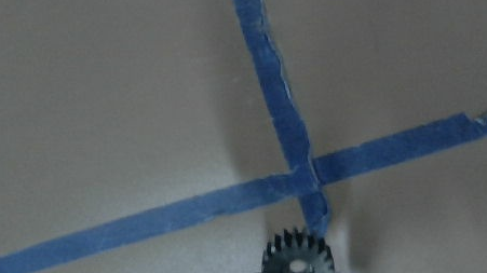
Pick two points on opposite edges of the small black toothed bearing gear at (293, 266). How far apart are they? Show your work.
Actual span ≈ 2.3 cm
Endpoints: (262, 266), (333, 266)
Apparent span = 333 − 262 = 71 px
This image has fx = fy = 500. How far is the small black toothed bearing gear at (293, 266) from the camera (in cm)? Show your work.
Distance = focal length × actual span ÷ apparent span = 500 × 2.3 ÷ 71 = 16.2 cm
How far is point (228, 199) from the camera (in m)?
0.176
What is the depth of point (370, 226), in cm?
17.2
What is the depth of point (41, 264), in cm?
19.0
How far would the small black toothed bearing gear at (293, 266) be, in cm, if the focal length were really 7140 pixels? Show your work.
Distance = focal length × actual span ÷ apparent span = 7140 × 2.3 ÷ 71 = 231.3 cm
